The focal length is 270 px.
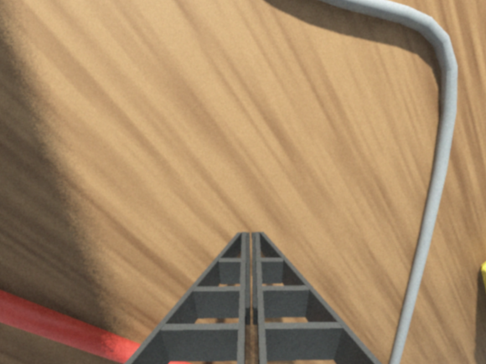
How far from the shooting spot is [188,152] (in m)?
0.090

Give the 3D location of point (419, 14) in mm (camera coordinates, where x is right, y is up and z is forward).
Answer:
(60, 57, 90)

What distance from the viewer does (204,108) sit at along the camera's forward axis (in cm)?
8.7

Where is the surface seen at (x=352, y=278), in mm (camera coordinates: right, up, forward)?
(53, -47, 130)

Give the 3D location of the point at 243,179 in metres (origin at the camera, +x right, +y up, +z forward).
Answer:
(0.000, 0.001, 0.099)

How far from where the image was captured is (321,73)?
9.3 cm

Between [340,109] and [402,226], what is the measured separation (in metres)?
0.069

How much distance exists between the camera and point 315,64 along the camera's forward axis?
9.2cm

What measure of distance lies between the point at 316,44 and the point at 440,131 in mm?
68

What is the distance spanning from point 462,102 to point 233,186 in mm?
105

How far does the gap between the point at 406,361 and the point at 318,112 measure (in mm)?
172

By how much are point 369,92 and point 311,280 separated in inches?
3.30

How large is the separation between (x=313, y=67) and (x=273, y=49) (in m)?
0.016

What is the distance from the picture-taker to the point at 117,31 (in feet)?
0.245

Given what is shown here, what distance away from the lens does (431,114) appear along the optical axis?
0.111m

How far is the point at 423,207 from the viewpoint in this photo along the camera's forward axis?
0.418 feet

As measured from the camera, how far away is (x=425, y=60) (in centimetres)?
10.2

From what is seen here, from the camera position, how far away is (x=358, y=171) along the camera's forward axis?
11.0cm
